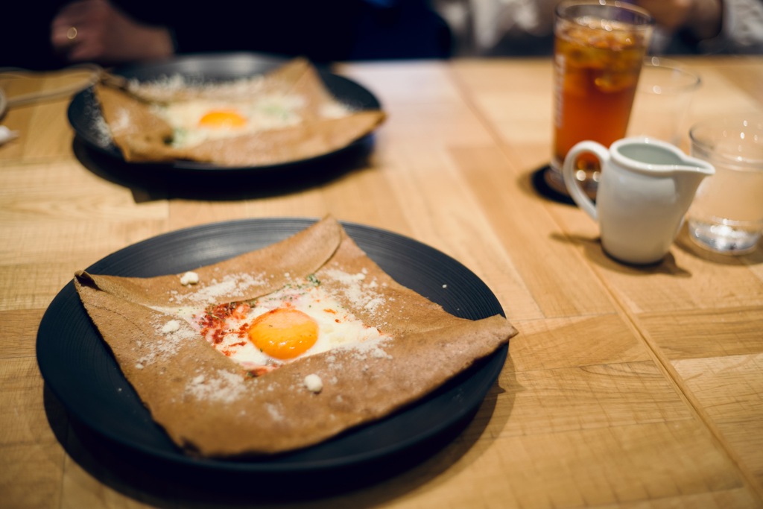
Question: what depth is pixel (397, 399) at
1: 5 inches
2: 21 inches
3: 13 inches
4: 8 inches
Answer: 2

Question: distance from camera to the clear drinking glass at (663, 100)?
1: 32 inches
2: 13 inches
3: 20 inches
Answer: 1

Question: What's the z-distance of the fried egg at (282, 327) from the camera?
1: 23 inches
2: 46 inches
Answer: 1

Question: Which is farther from the spot the photo was taken from, the pitcher handle or pixel (316, 296)?
1: the pitcher handle
2: pixel (316, 296)
Answer: 1

Question: From this vantage point, how far off is the white ceramic creamer pitcher?
1: 26 inches
2: 14 inches
Answer: 1

